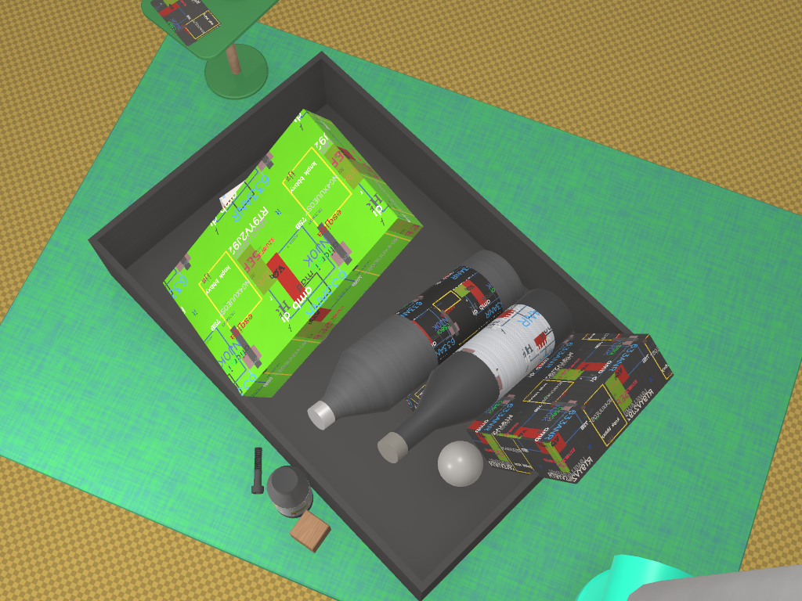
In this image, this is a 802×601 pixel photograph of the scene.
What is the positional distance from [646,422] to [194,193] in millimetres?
672

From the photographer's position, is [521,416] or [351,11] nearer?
[521,416]

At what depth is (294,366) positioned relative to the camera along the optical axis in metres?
1.320

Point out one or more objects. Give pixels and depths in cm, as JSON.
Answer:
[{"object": "block", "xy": [310, 530], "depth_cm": 132.4}, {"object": "bottle", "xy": [484, 369], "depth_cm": 124.2}]

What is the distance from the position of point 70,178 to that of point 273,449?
1.101 meters

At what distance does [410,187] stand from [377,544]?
0.524m

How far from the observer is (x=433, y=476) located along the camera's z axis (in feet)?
4.529

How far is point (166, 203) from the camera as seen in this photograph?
143.2 cm

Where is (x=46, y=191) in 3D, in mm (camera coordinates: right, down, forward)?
(-732, -226, 2246)

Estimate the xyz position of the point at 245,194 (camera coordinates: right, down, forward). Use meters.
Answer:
(-0.190, -0.129, 1.326)

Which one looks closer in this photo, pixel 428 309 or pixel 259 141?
pixel 428 309

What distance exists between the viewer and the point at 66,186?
2250 mm

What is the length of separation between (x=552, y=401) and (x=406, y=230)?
26.2cm

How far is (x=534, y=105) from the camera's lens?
2.319 meters

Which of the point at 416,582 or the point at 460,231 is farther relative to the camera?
the point at 460,231

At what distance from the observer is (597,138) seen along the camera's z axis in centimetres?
229.1

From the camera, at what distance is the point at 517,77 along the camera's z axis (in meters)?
2.343

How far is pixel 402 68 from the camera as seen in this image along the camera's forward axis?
2.350m
